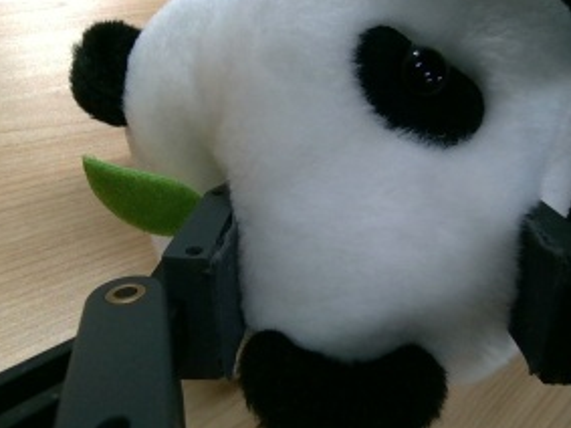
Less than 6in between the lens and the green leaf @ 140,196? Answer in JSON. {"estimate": true}
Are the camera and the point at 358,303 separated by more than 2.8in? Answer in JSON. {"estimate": true}
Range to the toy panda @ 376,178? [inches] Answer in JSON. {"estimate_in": 3.3}
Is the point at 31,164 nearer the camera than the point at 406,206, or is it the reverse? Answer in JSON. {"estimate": "point at 406,206"}
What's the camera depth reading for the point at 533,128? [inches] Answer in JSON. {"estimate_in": 3.4}
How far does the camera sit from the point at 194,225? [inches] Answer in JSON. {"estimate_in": 3.3}
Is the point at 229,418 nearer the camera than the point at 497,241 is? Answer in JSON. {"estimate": false}
